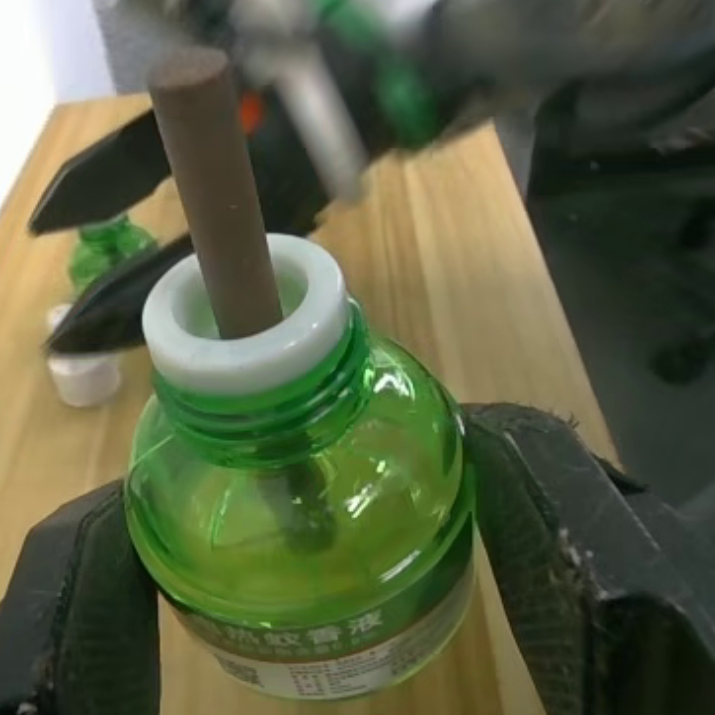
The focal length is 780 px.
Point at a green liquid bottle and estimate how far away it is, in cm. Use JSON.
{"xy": [105, 243], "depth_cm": 34.8}
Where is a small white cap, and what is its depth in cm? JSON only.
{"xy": [87, 382], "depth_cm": 32.1}
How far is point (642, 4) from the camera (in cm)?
22.4
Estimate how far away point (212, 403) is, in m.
0.08
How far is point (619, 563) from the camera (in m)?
0.07
